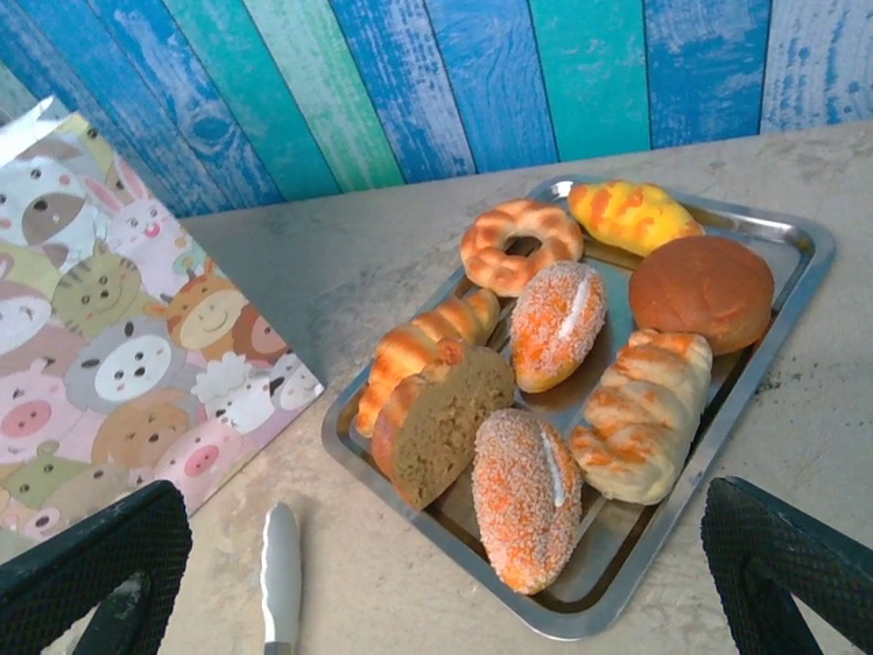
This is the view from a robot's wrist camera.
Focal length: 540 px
**Question:** Suppose a robot drags the metal tray near (798, 253) a little to the right. Relative to the image, is that away from the centre or toward the centre? Format: JSON
**Answer:** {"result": "away from the centre"}

**Question:** Which way should the gripper drift, right or left, to bump into the metal tray near (798, 253)? Format: JSON
**Answer:** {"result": "right"}

